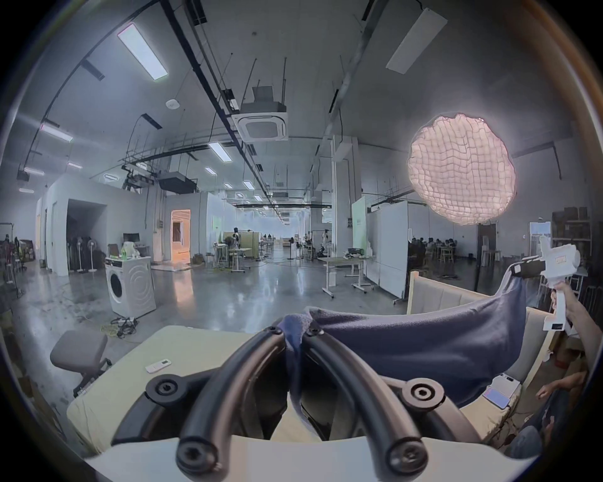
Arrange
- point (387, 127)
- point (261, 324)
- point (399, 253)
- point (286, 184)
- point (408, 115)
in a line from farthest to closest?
point (286, 184)
point (387, 127)
point (408, 115)
point (399, 253)
point (261, 324)

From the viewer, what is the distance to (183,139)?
5.00m

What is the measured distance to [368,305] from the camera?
2.73 metres

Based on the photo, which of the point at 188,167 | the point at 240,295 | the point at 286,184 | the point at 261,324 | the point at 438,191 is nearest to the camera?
the point at 438,191

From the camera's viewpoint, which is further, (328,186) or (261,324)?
(328,186)

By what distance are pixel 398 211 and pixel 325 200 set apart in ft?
16.14

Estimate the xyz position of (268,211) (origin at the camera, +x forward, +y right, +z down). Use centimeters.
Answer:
(748.1, -141.9, -129.2)

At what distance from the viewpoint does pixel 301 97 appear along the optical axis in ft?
13.24

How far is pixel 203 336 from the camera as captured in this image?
98.8cm

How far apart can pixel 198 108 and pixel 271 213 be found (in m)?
4.99

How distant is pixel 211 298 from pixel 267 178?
20.686 feet

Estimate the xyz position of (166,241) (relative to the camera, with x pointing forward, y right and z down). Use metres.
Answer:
(6.072, -5.618, -0.028)

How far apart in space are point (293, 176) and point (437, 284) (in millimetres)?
7935

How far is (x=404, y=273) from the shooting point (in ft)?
8.95

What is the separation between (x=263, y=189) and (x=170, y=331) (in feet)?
23.23

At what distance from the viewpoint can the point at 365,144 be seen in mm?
6347

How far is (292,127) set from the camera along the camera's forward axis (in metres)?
5.51

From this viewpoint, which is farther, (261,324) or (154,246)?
(154,246)

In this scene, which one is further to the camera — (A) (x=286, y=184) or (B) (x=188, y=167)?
(A) (x=286, y=184)

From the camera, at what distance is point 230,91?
137.56 inches

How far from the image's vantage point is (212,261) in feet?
20.30

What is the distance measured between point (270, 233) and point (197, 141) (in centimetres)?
483.6

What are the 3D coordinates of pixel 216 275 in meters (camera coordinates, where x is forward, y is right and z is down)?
(5.001, -2.593, 1.015)
